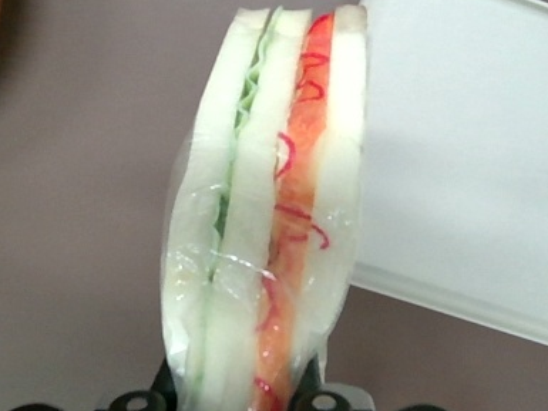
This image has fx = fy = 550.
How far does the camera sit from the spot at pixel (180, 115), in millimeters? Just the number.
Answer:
456
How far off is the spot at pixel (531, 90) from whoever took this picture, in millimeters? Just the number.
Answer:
435
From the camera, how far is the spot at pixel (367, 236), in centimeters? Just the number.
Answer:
47.2
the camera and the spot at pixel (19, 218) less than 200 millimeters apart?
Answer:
no
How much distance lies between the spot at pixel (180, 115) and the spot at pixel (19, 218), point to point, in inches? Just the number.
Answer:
6.7
